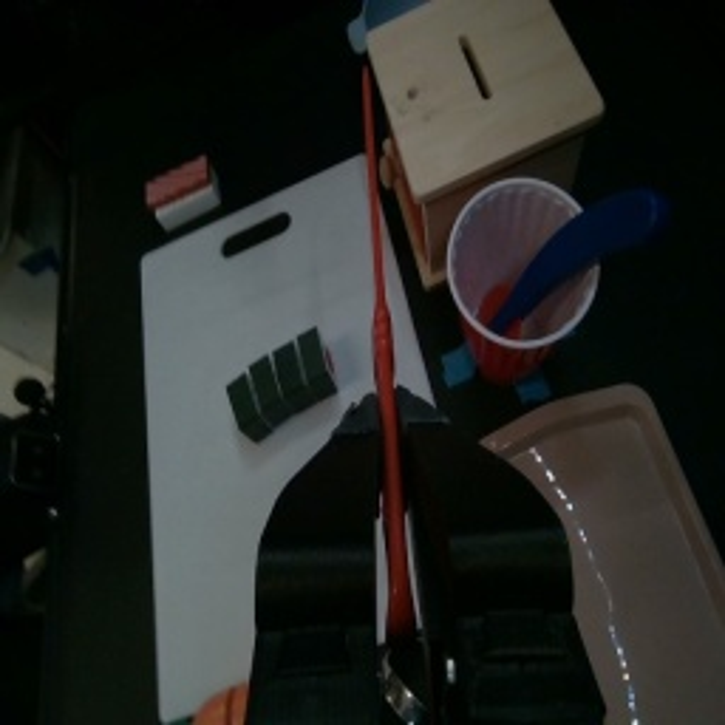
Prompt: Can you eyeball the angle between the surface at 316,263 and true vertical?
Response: Roughly 90°.

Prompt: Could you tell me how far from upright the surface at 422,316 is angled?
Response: Roughly 90°.

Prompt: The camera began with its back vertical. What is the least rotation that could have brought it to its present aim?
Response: Roughly 63°.

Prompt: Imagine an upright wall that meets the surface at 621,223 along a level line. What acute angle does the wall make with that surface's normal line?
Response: Roughly 63°.

